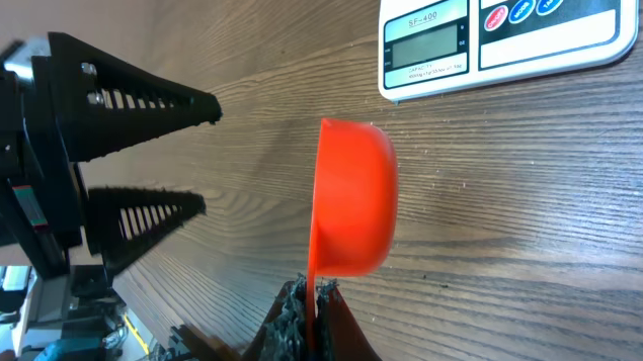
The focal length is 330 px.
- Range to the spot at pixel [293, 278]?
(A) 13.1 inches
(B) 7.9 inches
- (A) 13.1 inches
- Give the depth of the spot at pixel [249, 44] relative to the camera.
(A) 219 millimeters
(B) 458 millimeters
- (B) 458 millimeters
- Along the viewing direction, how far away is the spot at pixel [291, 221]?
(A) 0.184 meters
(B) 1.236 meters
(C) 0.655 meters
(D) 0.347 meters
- (D) 0.347 meters
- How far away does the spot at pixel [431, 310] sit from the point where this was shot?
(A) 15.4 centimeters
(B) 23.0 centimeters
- (B) 23.0 centimeters
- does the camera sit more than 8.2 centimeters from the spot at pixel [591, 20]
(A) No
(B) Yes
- (B) Yes
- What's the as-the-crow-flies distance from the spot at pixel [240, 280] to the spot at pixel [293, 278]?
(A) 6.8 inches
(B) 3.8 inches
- (B) 3.8 inches
